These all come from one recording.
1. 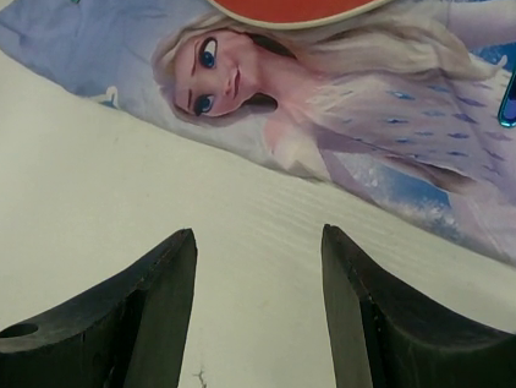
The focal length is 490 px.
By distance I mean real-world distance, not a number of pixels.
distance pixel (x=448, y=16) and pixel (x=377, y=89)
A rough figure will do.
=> Roughly 52 mm
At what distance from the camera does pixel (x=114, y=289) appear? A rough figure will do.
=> Roughly 98 mm
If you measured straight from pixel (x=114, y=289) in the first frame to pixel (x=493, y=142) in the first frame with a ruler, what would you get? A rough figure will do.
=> Roughly 194 mm
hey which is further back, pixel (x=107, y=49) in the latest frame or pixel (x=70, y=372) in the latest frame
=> Pixel (x=107, y=49) in the latest frame
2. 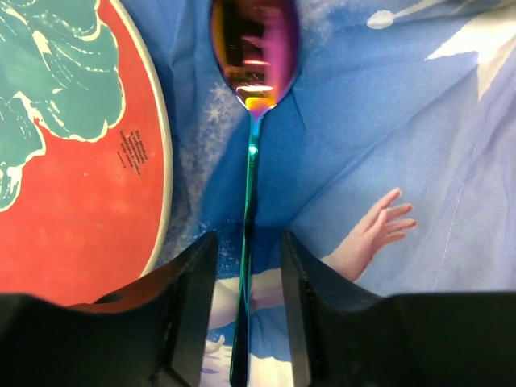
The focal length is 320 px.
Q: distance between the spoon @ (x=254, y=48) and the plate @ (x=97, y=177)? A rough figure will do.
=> Roughly 96 mm
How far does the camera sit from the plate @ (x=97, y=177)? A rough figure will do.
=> Roughly 154 mm
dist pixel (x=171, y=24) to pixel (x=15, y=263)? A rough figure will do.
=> Roughly 154 mm
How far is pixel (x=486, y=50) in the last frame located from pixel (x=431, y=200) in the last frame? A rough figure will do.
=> Roughly 58 mm
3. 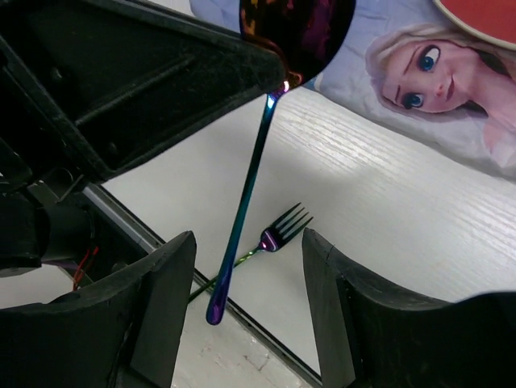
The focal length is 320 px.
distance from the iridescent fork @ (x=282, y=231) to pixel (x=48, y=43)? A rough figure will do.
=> Roughly 224 mm
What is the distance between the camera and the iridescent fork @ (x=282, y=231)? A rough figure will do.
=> Roughly 294 mm
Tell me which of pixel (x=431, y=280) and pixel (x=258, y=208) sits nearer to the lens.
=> Pixel (x=431, y=280)
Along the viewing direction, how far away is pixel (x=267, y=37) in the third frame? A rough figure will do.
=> Roughly 120 mm
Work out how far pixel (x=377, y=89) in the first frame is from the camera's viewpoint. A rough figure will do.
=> Roughly 260 mm
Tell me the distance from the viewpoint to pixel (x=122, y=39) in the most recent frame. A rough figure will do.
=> Roughly 110 mm
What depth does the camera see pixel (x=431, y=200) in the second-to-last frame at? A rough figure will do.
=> Roughly 131 mm
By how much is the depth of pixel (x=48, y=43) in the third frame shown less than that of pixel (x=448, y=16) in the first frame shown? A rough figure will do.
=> 138 mm
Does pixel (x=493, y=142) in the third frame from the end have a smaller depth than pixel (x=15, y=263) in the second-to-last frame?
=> No
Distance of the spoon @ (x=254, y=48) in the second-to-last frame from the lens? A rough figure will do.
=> Roughly 126 mm
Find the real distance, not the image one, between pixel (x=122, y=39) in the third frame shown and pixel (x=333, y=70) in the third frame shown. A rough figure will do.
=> Roughly 207 mm
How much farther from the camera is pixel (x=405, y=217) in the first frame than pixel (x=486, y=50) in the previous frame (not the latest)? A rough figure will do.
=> 122 mm
